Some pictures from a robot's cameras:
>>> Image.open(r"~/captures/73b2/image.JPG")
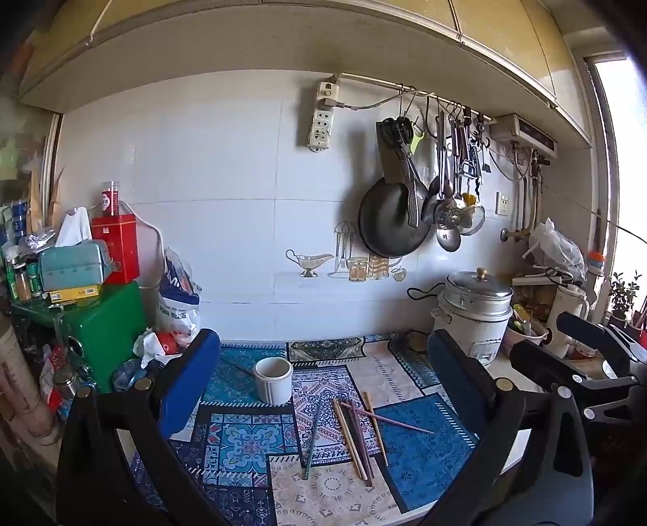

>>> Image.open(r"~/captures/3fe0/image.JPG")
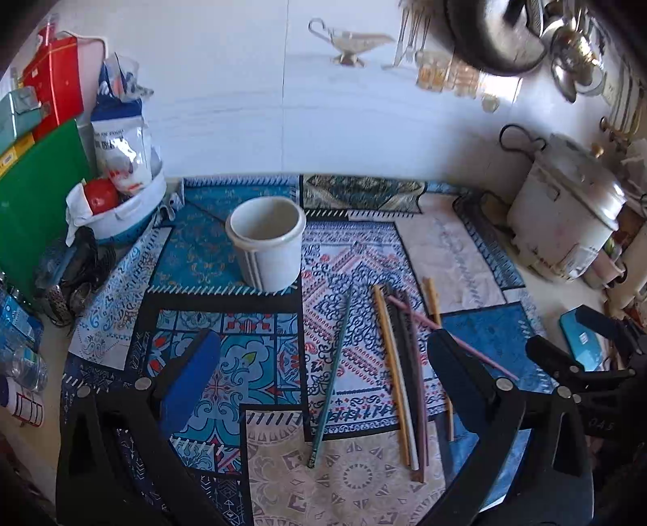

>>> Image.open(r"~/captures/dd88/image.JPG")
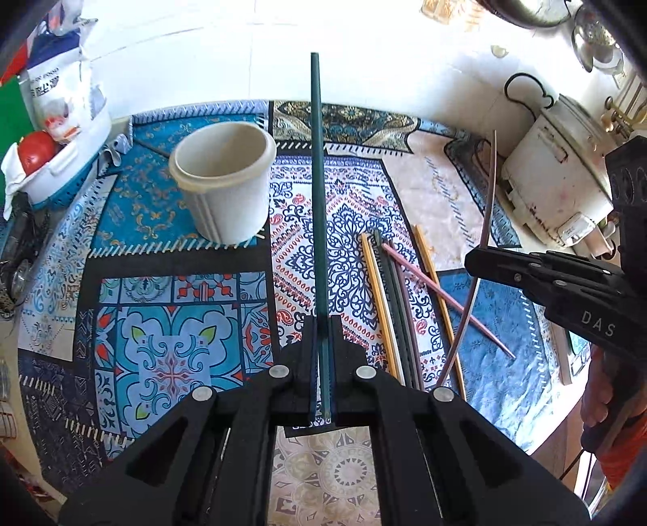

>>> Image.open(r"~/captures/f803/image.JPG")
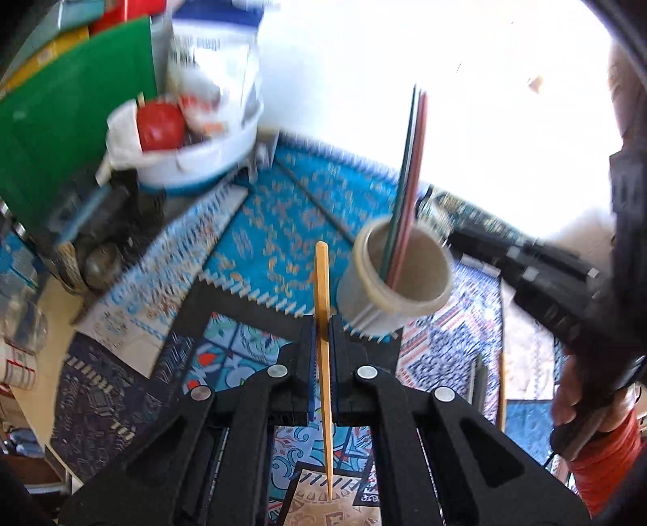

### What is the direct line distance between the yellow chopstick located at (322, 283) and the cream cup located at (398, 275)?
Approx. 5.2 inches

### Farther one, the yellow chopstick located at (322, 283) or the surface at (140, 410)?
The surface at (140, 410)

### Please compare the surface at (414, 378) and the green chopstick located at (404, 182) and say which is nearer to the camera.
The green chopstick located at (404, 182)

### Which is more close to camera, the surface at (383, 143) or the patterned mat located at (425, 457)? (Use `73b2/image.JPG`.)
The patterned mat located at (425, 457)

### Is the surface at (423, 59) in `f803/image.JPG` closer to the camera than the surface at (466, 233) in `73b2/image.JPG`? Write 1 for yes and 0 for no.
1

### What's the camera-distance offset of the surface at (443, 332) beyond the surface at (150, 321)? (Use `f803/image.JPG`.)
Approx. 2.3 inches

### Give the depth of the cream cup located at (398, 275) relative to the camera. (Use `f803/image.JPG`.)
Approx. 9.1 inches

